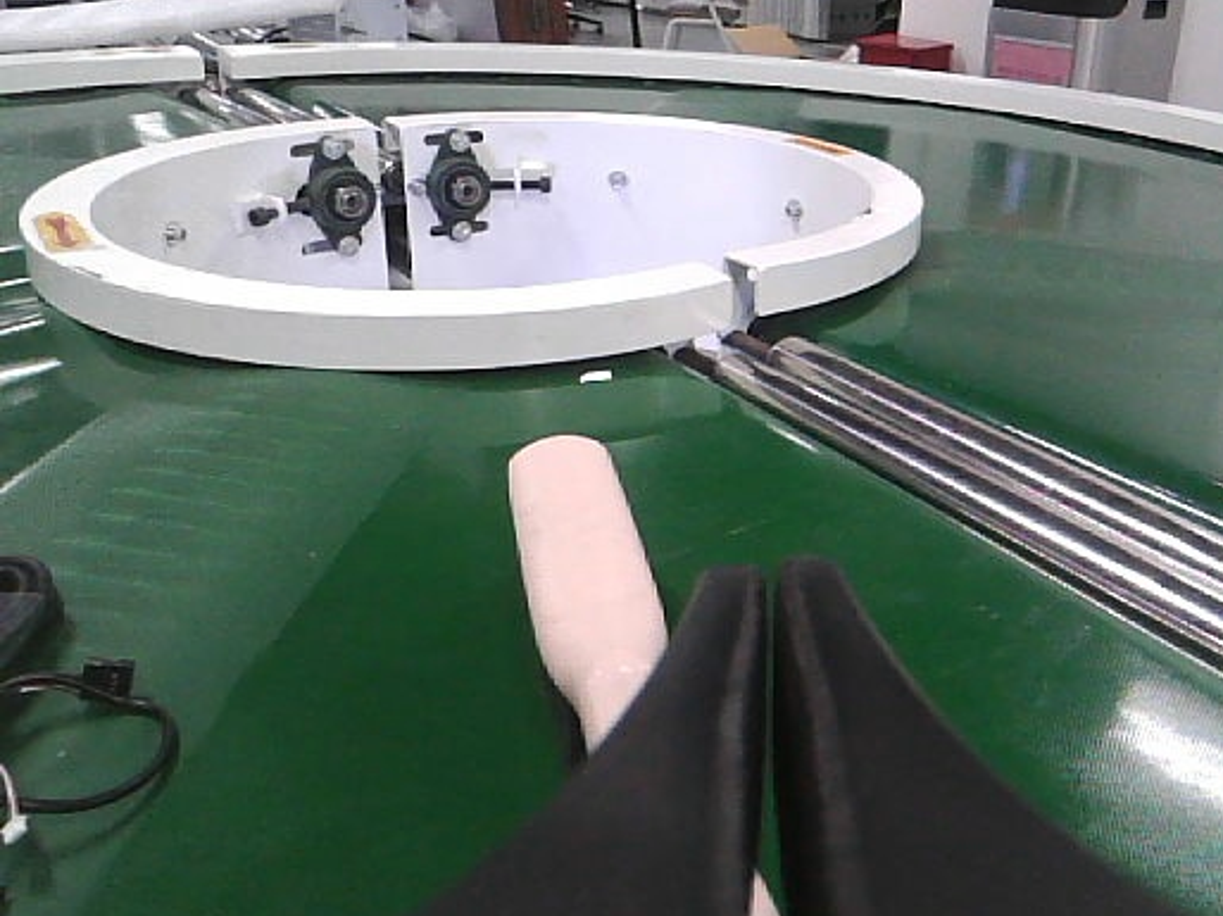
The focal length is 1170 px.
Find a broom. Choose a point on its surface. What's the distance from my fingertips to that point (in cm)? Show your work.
Where the fingertips would meet: pixel (767, 648), depth ≈ 12.0 cm
Broom: pixel (581, 572), depth ≈ 35.7 cm
Forward = object depth - fingertip depth = 35.7 - 12.0 = 23.7 cm
Right of the fingertips ≈ -5.6 cm
Down from the fingertips ≈ 3.6 cm
Distance = √(forward² + right² + down²) = √(23.7² + (-5.6)² + 3.6²) = 24.6 cm
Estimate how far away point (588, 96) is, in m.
1.547
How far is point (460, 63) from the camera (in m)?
1.616
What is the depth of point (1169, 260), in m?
0.922
